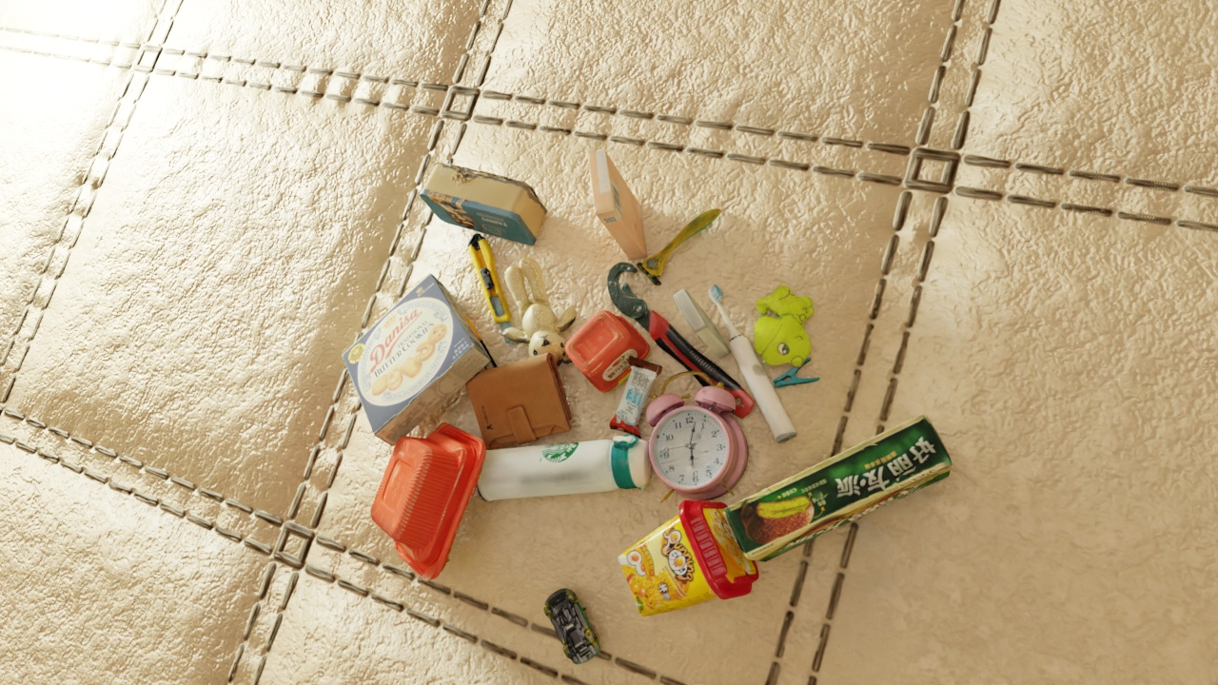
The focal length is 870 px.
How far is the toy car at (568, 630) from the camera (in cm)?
106.1
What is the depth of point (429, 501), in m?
1.081
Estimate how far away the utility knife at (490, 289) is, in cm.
123.9
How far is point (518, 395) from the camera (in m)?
1.133
